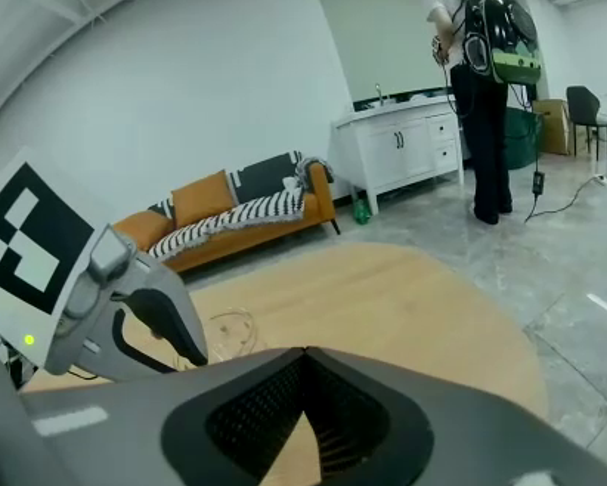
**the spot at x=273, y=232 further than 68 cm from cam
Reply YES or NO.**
YES

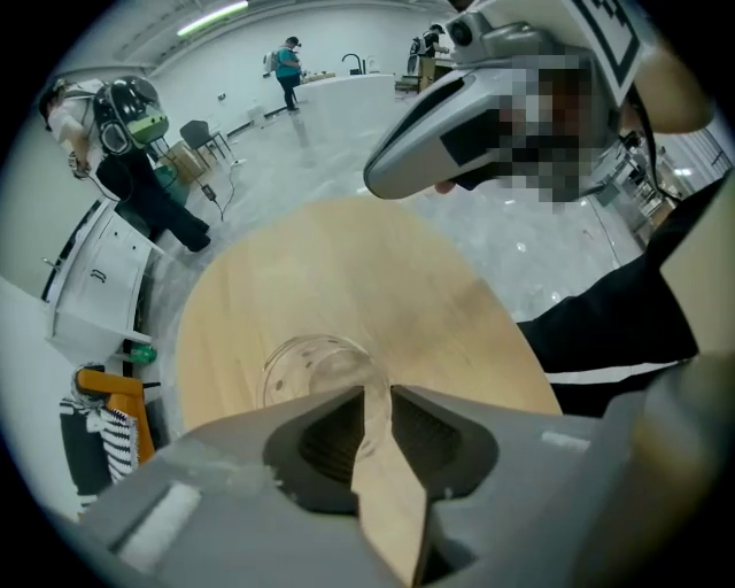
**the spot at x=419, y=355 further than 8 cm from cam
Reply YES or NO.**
YES

